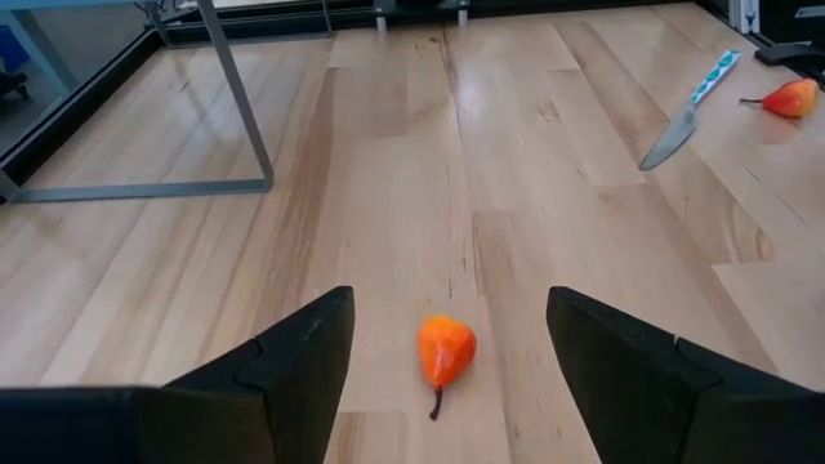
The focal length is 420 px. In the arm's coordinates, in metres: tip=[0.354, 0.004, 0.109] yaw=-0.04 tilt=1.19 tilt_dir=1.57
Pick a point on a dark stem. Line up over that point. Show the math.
Dark stem: at (440, 392)
Where the gripper would land: below the picture
Offset right in the picture ≈ -0.007 m
Offset up in the picture ≈ 0.034 m
Picture right, in the arm's axes = (cos(yaw), sin(yaw)) = (cos(-0.04), sin(-0.04)) = (0.999, -0.040)
Picture up, in the arm's axes = (-sin(yaw), cos(yaw)) = (0.040, 0.999)
Move = offset right · picture right + offset up · picture up = -0.007 · (0.999, -0.040) + 0.034 · (0.040, 0.999) = (-0.006, 0.034) m
Target = tip + move = (0.354, 0.004) + (-0.006, 0.034) = (0.348, 0.038) m
Distance to move = √((-0.006)² + 0.034²) = 0.035 m
Lined up to begin with (within 0.02 m)? 0.035 ≥ 0.02, so no
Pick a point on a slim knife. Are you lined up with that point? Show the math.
Slim knife: at (679, 129)
Where the gripper would land: below the picture
Offset right in the picture ≈ 0.205 m
Offset up in the picture ≈ 0.254 m
Picture right, in the arm's axes = (cos(yaw), sin(yaw)) = (cos(-0.04), sin(-0.04)) = (0.999, -0.040)
Picture up, in the arm's axes = (-sin(yaw), cos(yaw)) = (0.040, 0.999)
Move = offset right · picture right + offset up · picture up = 0.205 · (0.999, -0.040) + 0.254 · (0.040, 0.999) = (0.215, 0.246) m
Target = tip + move = (0.354, 0.004) + (0.215, 0.246) = (0.569, 0.250) m
Distance to move = √(0.215² + 0.246²) = 0.327 m
Lined up (within 0.02 m)? 0.327 ≥ 0.02, so no
